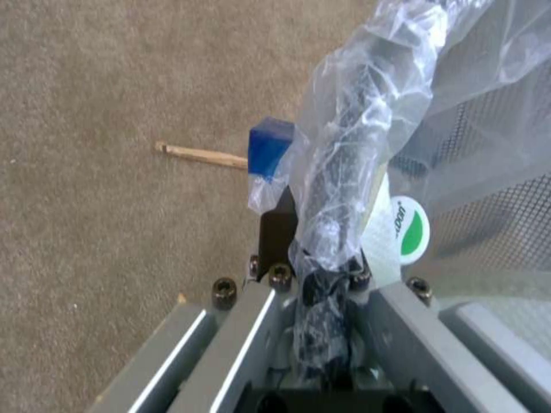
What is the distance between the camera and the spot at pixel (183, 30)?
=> Approximately 0.539 metres.
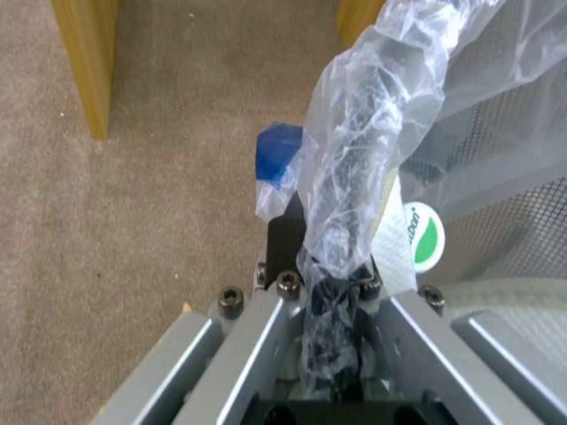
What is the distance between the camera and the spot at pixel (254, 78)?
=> Approximately 0.770 metres.
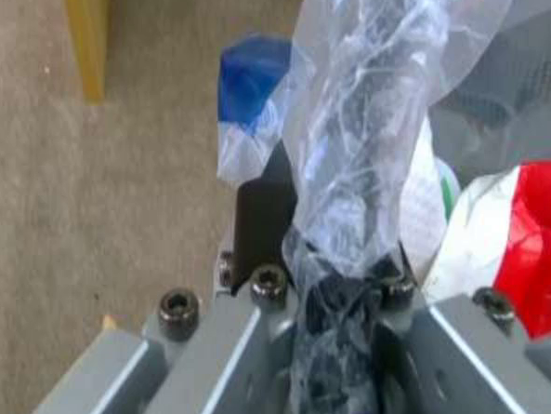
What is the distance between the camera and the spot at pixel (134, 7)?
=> Approximately 0.716 metres.
